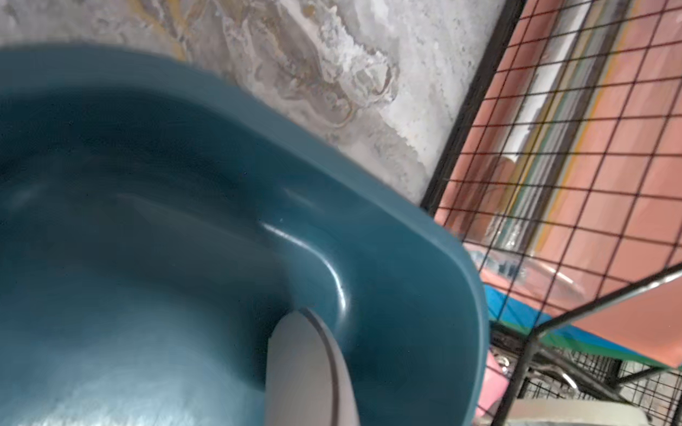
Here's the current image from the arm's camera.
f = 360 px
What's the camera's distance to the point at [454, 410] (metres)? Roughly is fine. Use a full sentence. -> The camera sees the point at [454, 410] at a depth of 0.13 m.
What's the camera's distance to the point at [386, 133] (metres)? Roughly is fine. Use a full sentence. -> The camera sees the point at [386, 133] at a depth of 0.17 m.
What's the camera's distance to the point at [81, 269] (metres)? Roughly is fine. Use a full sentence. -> The camera sees the point at [81, 269] at a depth of 0.10 m.
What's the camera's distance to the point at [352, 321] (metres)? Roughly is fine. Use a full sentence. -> The camera sees the point at [352, 321] at a depth of 0.16 m.
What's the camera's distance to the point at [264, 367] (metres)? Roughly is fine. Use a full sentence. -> The camera sees the point at [264, 367] at a depth of 0.14 m.
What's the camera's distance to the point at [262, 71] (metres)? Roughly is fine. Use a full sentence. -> The camera sees the point at [262, 71] at a depth of 0.14 m.
